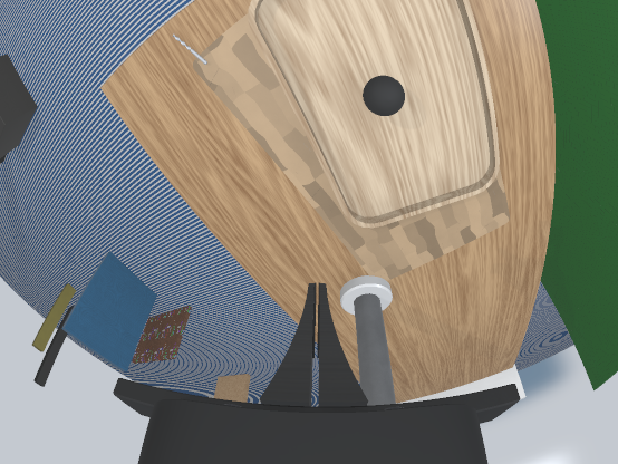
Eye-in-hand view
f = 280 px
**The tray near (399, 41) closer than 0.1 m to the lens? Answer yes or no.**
no

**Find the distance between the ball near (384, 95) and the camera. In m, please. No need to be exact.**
roughly 0.23 m

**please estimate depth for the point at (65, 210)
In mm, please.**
roughly 1415 mm

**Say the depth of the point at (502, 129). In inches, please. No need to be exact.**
roughly 11 in

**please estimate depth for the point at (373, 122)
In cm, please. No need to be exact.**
roughly 29 cm

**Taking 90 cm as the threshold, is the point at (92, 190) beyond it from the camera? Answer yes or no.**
yes

